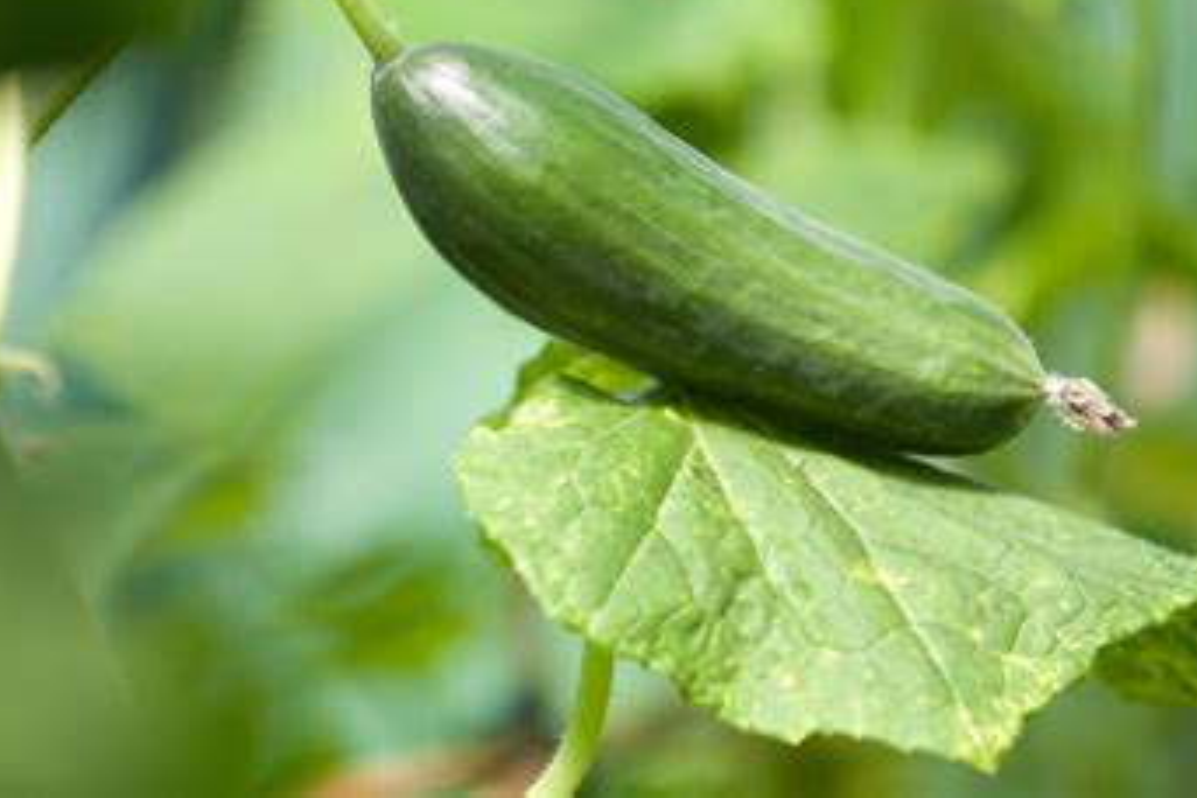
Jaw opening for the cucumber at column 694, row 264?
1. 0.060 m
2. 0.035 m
2
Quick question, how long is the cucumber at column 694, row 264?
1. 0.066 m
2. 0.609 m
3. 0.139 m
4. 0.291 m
3
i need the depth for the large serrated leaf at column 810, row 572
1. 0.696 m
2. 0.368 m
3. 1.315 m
1
